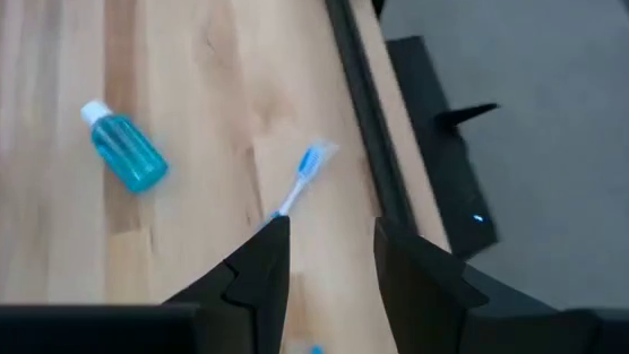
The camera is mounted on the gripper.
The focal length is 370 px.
Operator: Estimate the camera's range to the point at column 199, row 353.
[A] 10 cm
[B] 4 cm
[C] 2 cm
[D] 6 cm
Robot: B
Operator: Estimate the camera's range to the point at column 181, row 251.
[A] 4 cm
[B] 7 cm
[C] 14 cm
[D] 29 cm
Robot: D
Operator: Estimate the camera's range to the point at column 494, row 118.
[A] 89 cm
[B] 202 cm
[C] 134 cm
Robot: C
Operator: Estimate the camera's range to the point at column 165, row 210.
[A] 16 cm
[B] 30 cm
Robot: B
Operator: Estimate the camera's range to the point at column 296, row 110.
[A] 33 cm
[B] 58 cm
[C] 100 cm
Robot: A
Operator: Estimate the camera's range to the point at column 505, row 140.
[A] 131 cm
[B] 78 cm
Robot: A
Operator: Can you tell how far the point at column 438, row 89 is from the camera?
[A] 104 cm
[B] 146 cm
[C] 74 cm
Robot: C
Operator: Estimate the distance that separates the point at column 181, row 251 and the point at column 494, row 118.
[A] 278 cm
[B] 132 cm
Robot: B
